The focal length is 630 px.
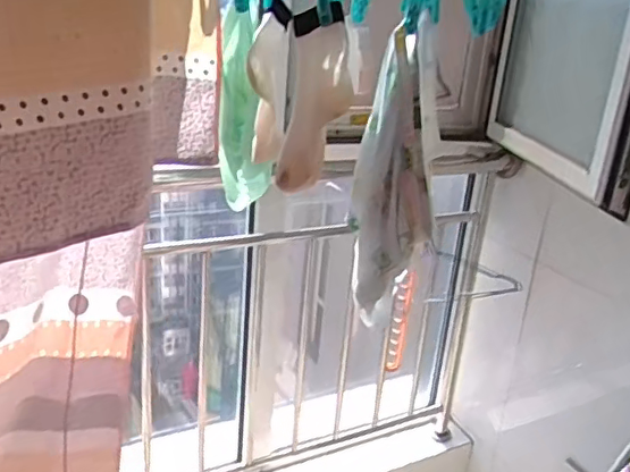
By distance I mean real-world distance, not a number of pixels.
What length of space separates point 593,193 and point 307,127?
0.633m

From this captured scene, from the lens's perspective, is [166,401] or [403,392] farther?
[166,401]

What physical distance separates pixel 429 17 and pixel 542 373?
1570mm

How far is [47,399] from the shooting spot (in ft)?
3.058

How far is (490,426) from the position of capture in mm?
1679

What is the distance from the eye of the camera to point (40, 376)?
920 millimetres

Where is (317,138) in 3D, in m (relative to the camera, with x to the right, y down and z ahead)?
(0.003, -0.100, 0.656)

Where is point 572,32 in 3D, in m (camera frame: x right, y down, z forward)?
(0.494, -0.391, 1.193)

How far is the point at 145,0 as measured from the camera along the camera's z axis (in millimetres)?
597

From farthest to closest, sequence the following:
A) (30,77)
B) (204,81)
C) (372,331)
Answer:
(372,331) → (204,81) → (30,77)

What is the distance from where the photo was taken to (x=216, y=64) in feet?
2.415

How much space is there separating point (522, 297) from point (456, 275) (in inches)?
7.63

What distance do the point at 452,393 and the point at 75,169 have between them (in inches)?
54.23

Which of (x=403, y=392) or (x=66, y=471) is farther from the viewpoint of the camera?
(x=403, y=392)

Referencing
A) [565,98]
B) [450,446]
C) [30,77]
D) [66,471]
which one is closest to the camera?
[30,77]

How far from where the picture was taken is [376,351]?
5.043ft

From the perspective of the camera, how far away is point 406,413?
5.254ft

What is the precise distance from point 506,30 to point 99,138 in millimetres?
1148

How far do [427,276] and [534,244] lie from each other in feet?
0.873

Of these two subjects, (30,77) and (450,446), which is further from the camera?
(450,446)

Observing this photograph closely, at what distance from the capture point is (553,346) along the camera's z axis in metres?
2.015

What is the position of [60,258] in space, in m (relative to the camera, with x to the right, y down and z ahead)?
(-0.344, 0.030, 0.878)

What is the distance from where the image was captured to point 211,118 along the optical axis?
2.513 ft
